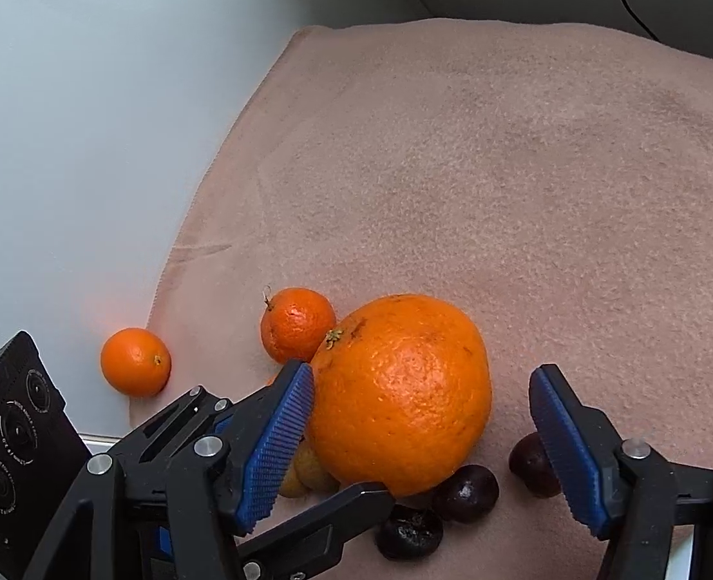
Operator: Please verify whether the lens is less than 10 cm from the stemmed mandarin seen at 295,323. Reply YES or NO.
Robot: NO.
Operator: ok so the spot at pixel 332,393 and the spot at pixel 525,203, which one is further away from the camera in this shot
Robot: I'd go with the spot at pixel 525,203.
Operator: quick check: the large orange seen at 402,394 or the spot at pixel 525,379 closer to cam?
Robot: The large orange seen at 402,394 is nearer the lens.
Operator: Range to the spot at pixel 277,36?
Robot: 32.1 cm, roughly.
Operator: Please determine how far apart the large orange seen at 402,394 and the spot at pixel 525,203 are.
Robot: I'd say 9.4 cm.
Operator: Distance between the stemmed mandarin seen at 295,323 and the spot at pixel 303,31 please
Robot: They're about 29.5 cm apart.
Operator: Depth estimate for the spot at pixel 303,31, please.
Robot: That's 32.2 cm.
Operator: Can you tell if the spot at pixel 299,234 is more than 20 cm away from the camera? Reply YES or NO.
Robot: YES.
